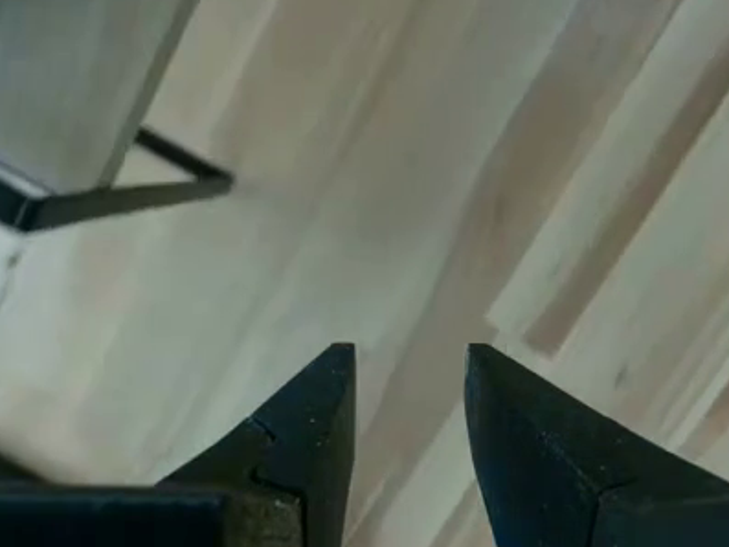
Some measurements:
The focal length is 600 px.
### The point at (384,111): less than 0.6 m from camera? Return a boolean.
true

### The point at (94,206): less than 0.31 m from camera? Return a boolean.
true

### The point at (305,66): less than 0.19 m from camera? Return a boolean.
false

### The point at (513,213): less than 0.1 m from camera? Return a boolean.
false

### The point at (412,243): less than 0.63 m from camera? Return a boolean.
true

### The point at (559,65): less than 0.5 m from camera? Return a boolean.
true

